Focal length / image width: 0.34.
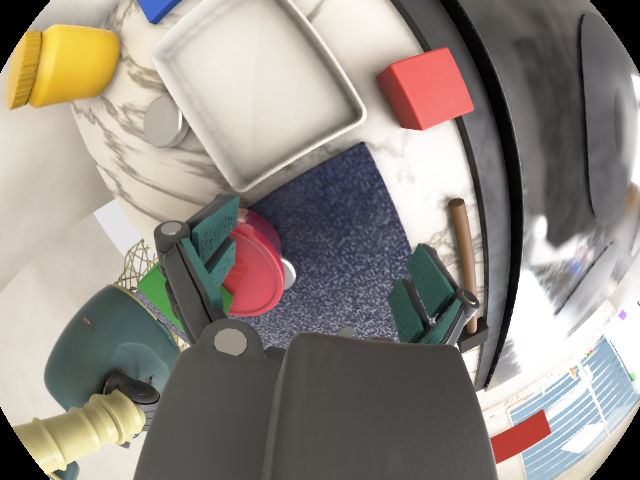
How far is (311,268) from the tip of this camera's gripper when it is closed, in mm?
91

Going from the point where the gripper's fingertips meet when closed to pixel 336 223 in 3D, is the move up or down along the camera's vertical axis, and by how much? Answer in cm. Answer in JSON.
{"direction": "up", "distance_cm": 2.4}

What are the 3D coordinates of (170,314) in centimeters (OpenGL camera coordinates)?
(-12.3, -6.1, -14.2)

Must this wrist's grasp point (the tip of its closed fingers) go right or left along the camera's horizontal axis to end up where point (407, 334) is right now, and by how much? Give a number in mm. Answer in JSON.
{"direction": "right", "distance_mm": 50}

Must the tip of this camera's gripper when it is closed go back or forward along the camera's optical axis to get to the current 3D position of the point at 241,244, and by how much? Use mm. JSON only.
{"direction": "forward", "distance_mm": 19}

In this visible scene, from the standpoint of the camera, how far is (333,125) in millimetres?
159

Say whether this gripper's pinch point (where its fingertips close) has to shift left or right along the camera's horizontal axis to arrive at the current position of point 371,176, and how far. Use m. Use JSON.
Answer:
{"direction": "right", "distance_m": 0.041}

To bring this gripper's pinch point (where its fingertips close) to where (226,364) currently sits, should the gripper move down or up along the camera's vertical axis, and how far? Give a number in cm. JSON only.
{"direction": "down", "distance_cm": 1.8}

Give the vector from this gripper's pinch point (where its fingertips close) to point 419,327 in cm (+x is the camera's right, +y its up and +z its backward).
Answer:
(5.4, -4.0, 3.0)

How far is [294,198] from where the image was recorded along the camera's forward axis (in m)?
0.186

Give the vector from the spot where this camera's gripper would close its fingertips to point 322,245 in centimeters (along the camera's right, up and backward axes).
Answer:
(0.0, 0.3, -7.3)

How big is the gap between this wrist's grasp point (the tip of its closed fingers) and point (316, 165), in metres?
0.081

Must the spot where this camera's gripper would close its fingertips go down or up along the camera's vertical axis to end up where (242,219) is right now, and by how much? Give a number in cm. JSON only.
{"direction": "up", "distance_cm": 2.5}

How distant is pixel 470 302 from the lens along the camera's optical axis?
84 mm

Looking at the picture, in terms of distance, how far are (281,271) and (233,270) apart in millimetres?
41

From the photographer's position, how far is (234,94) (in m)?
0.145

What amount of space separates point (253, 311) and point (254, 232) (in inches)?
3.30

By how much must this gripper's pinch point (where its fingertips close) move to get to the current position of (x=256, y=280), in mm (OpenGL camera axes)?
(-54, -25, -36)

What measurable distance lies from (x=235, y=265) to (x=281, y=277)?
0.127ft

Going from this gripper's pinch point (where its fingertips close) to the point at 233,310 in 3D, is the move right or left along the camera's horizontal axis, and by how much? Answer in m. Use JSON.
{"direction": "left", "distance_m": 0.087}
